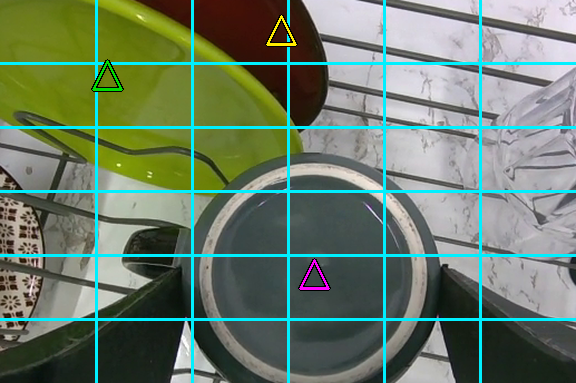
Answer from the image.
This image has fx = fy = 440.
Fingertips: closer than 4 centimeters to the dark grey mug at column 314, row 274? Yes
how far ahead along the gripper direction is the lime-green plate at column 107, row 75 Something like 5.1 centimeters.
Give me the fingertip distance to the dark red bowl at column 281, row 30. 8.9 centimeters from the fingertips.
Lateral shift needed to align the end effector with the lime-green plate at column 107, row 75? About 6.8 centimeters left.
